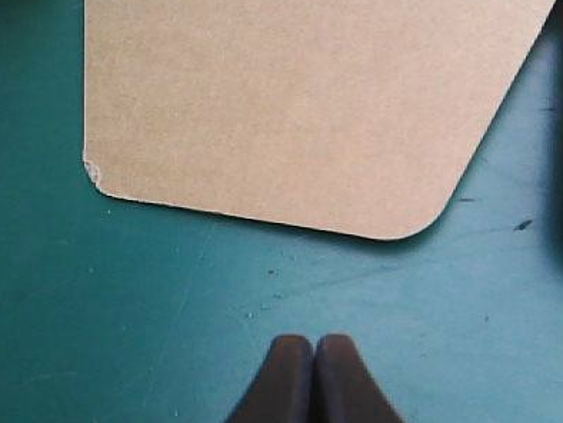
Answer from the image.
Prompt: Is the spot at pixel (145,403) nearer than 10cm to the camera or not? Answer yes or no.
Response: no

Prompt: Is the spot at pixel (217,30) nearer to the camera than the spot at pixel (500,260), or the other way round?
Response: the spot at pixel (500,260)

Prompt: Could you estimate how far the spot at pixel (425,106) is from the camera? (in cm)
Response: 22.8cm

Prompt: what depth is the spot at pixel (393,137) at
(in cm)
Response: 22.6cm

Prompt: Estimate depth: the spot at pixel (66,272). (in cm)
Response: 23.1cm

